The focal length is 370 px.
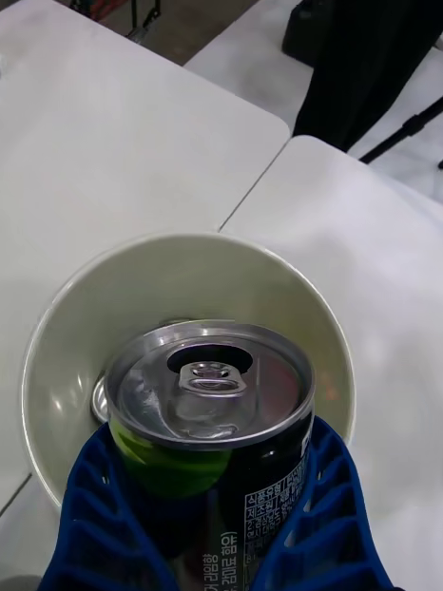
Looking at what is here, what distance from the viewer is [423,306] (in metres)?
0.533

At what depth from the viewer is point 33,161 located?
1.849 feet

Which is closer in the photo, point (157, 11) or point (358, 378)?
point (358, 378)

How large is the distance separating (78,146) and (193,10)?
7.224ft

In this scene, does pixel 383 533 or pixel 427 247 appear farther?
pixel 427 247

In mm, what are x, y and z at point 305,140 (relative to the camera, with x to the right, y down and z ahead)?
(147, -271, 650)

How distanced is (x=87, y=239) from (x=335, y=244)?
35.8cm

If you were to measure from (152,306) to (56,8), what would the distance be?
0.754 metres

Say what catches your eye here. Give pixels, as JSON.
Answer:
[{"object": "can", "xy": [213, 398]}]

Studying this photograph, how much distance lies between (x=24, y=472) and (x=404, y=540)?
0.415m

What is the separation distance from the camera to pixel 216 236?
0.892 feet

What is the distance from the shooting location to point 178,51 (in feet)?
6.698

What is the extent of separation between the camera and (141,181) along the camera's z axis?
0.572m

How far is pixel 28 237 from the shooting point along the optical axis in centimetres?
50.8

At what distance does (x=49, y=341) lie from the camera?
0.236 meters

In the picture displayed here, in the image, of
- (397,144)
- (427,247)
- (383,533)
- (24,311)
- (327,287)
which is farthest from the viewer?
(397,144)

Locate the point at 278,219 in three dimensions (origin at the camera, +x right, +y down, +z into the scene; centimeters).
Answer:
(8.6, -11.4, 56.6)

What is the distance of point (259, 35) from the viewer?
86.53 inches
